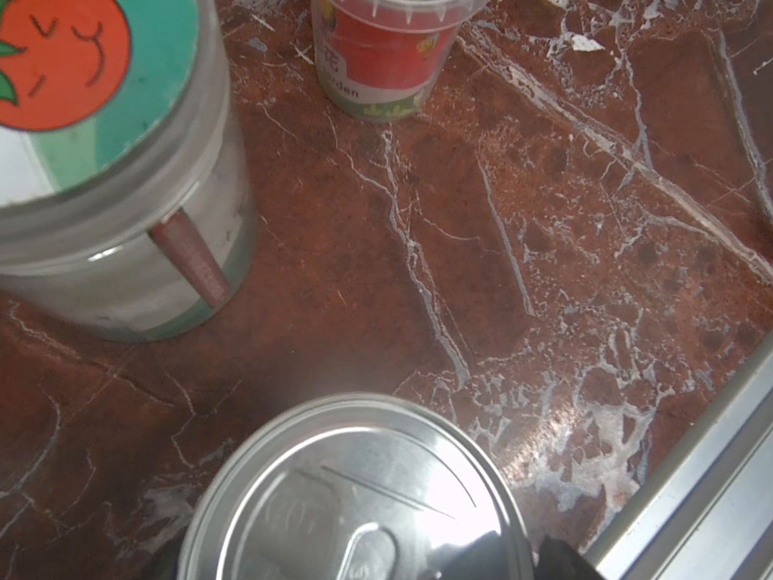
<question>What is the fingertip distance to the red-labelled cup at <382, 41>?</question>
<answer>14.3 cm</answer>
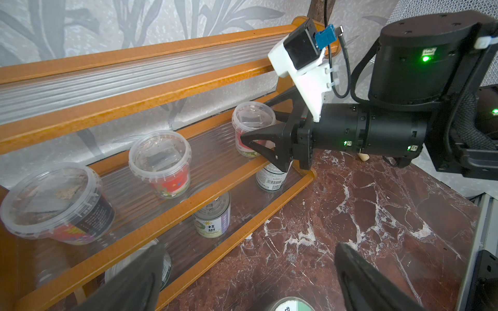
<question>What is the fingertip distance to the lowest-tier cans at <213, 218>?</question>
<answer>20.9 cm</answer>
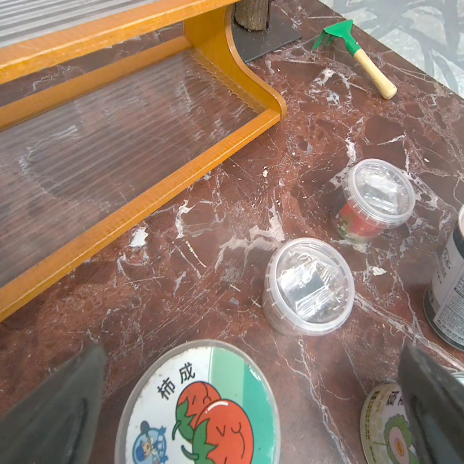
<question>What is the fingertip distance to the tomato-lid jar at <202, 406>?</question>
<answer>8.8 cm</answer>
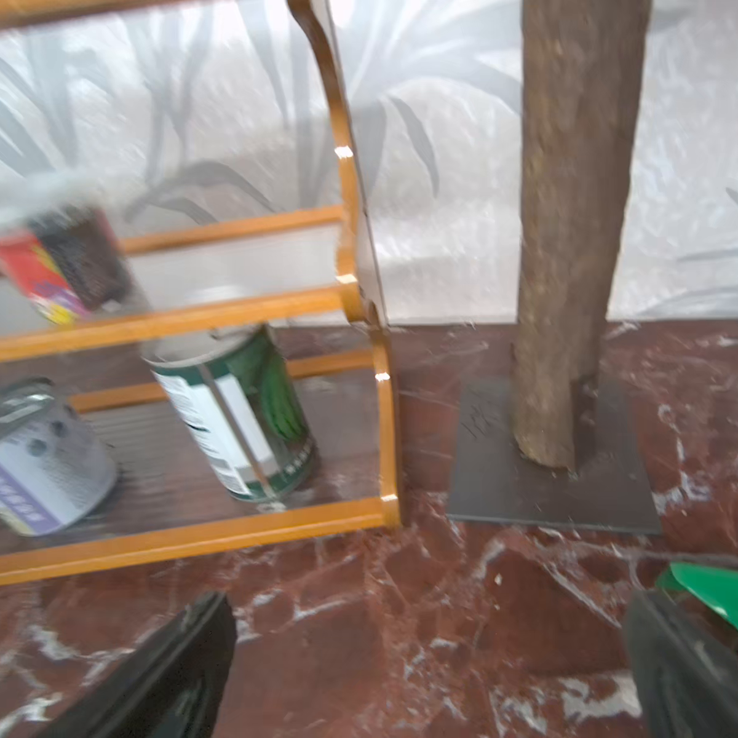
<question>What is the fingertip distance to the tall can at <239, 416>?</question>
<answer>20.7 cm</answer>
